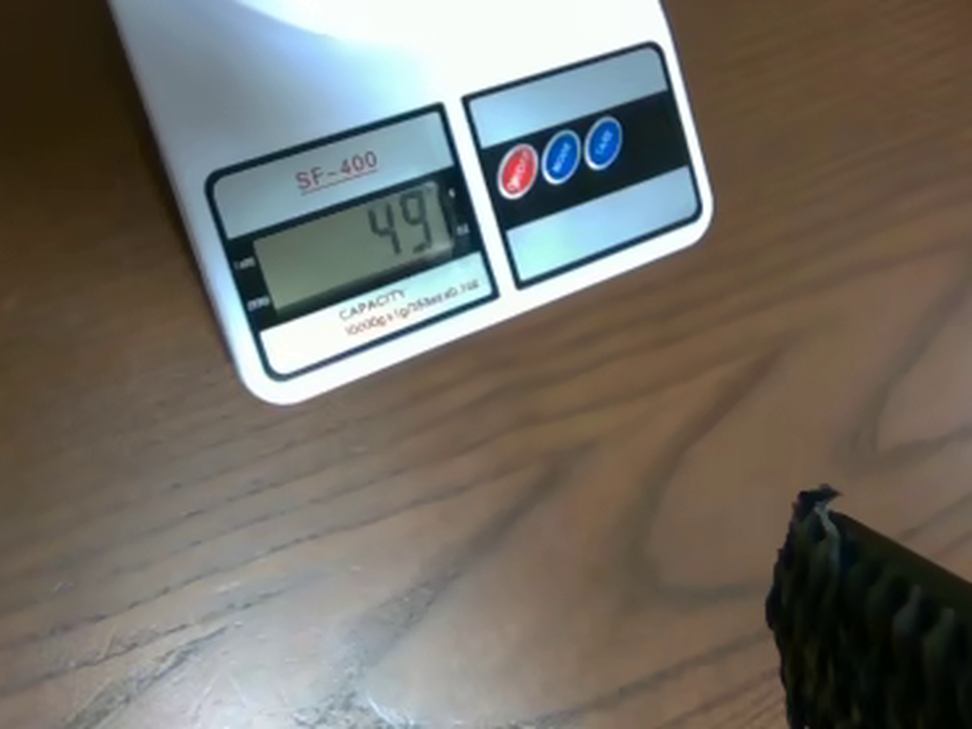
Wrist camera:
In the wrist camera view, aligning the jaws with the scale at x=416, y=100 takes a move of 0.011 metres to the right and 0.011 metres up.
Centering the tool tip on the grey display at x=377, y=236 calls for a sideways translation of 0.001 metres to the right.
